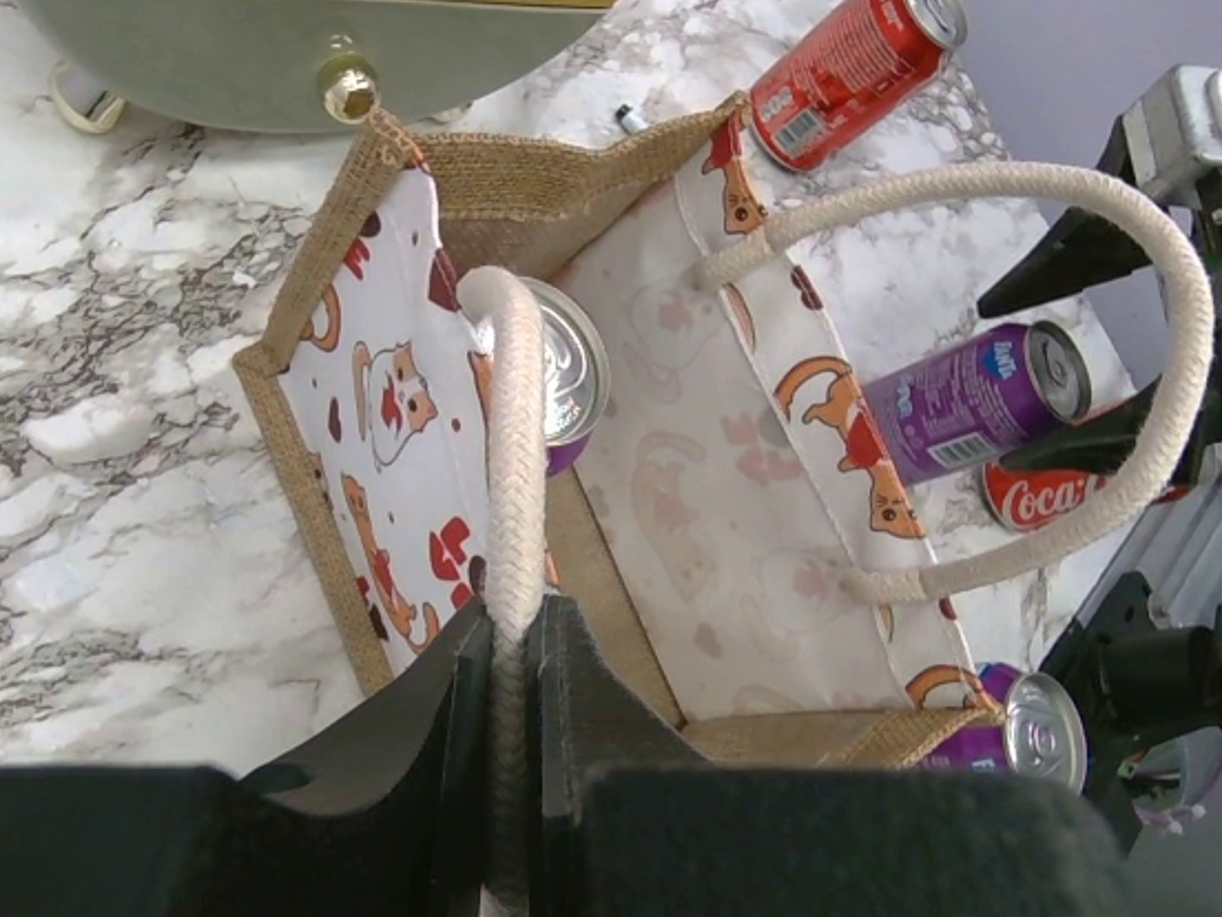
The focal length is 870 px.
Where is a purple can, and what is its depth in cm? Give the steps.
Position in the image: (966, 406)
Opposite edges: (959, 345), (1006, 450)
Span in pixels = sqrt((1006 - 959)^2 + (450 - 345)^2) = 115 px
Actual span ≈ 5.8 cm
Depth = focal length * actual span / span in pixels = 870 * 5.8 / 115 = 43.9 cm
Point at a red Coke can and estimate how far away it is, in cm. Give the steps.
Position in the image: (884, 43)
Opposite edges: (819, 25), (893, 105)
Span in pixels = sqrt((893 - 819)^2 + (105 - 25)^2) = 109 px
Actual span ≈ 6.0 cm
Depth = focal length * actual span / span in pixels = 870 * 6.0 / 109 = 47.9 cm
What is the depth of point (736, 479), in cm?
31.7
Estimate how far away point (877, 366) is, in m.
0.541
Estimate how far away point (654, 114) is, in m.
0.490
